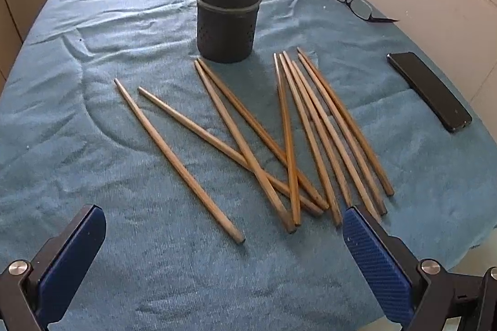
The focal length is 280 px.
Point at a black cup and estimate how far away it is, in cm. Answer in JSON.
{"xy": [230, 19], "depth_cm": 30.1}
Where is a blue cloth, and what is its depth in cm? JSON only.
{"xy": [119, 278], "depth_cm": 18.3}
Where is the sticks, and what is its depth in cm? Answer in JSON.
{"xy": [287, 137], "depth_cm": 26.8}
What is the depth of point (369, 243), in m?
0.084
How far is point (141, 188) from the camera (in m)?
0.238
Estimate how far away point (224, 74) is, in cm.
33.9
